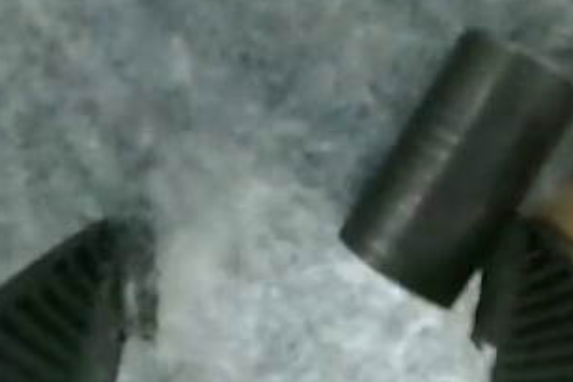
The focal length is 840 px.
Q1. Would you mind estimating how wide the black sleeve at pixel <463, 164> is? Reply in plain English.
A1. The physical width of the black sleeve at pixel <463, 164> comes out to 1.8 centimetres.

